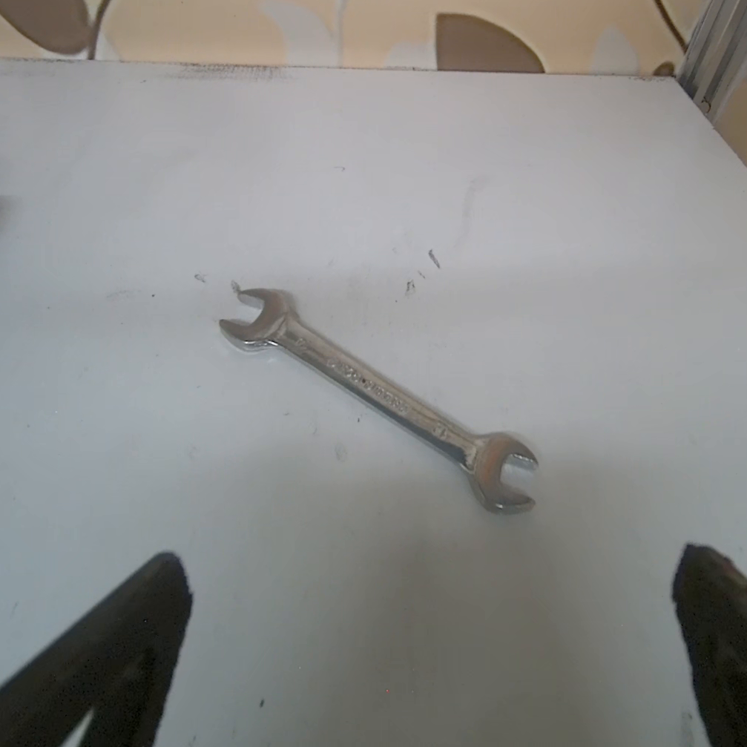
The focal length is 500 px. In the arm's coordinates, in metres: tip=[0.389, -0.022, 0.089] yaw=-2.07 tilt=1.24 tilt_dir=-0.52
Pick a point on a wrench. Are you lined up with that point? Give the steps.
Wrench: pixel (481, 455)
Spot straight below the gripper: (401, 673)
Offset right in the image ≈ 0.027 m
Offset up in the image ≈ 0.063 m
Image right, in the arm's axes = (cos(yaw), sin(yaw)) = (cos(-2.07), sin(-2.07)) = (-0.479, -0.878)
Image up, in the arm's axes = (-sin(yaw), cos(yaw)) = (0.878, -0.479)
Move = offset right × image right + offset up × image up = 0.027 × (-0.479, -0.878) + 0.063 × (0.878, -0.479) = (0.042, -0.054) m
Target = tip + move = (0.389, -0.022) + (0.042, -0.054) = (0.431, -0.076) m
Distance to move = √(0.042² + (-0.054)²) = 0.068 m
Lined up (within 0.02 m)? 0.068 ≥ 0.02, so no
